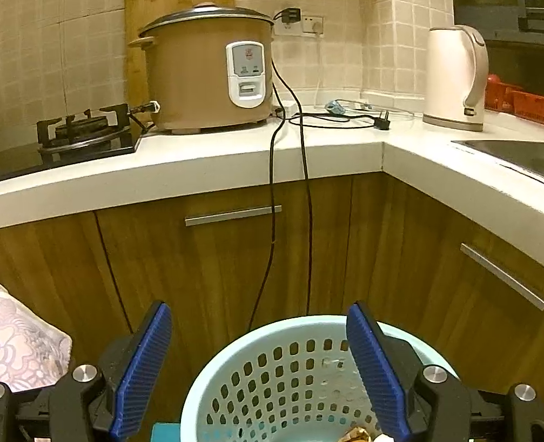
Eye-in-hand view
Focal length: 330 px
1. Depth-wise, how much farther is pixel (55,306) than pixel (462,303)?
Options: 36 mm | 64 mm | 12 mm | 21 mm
64 mm
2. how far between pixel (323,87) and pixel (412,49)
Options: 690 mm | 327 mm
327 mm
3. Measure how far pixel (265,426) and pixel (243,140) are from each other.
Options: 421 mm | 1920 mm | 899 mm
421 mm
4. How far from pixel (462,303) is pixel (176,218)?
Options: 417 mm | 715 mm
417 mm
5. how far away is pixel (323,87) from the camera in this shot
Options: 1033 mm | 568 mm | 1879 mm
1033 mm
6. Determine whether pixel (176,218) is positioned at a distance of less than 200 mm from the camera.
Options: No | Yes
No
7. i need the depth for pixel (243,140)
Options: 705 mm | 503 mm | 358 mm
503 mm
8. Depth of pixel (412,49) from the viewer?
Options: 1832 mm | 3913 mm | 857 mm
857 mm
